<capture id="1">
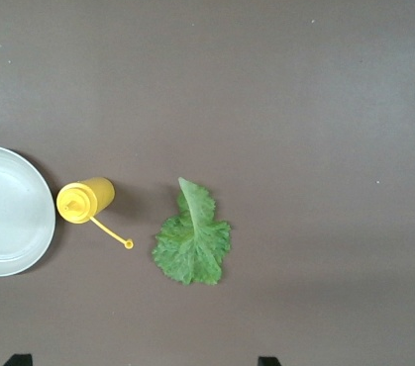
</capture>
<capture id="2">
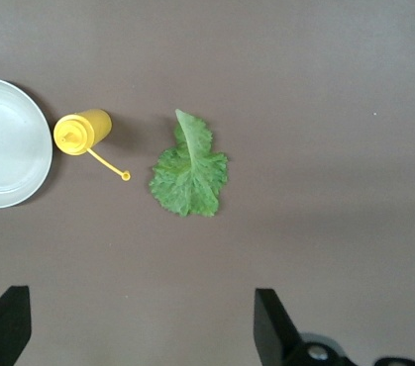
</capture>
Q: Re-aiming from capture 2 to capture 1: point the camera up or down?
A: up
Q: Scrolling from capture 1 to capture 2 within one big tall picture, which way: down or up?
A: down
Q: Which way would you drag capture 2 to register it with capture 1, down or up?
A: down
